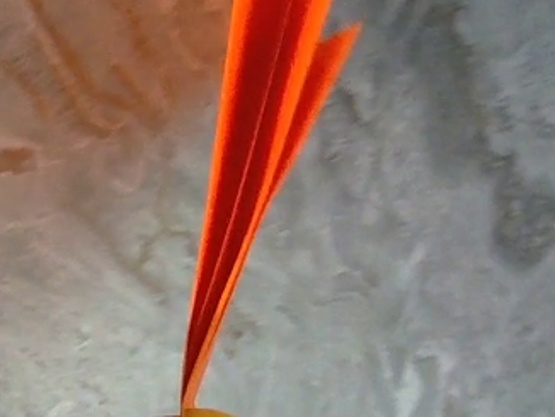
Q: Depth to pixel (365, 94), please.
A: about 22.3 cm
Q: What's the depth to pixel (176, 288)?
A: about 18.2 cm
Q: Which is more close to camera, pixel (138, 210) or pixel (445, 394)?
A: pixel (138, 210)
Q: Between pixel (26, 162) and pixel (514, 125), which is further from where the shot was taken?
A: pixel (514, 125)
Q: What's the straight distance from pixel (89, 79) over to pixel (365, 94)?
A: about 10.6 cm
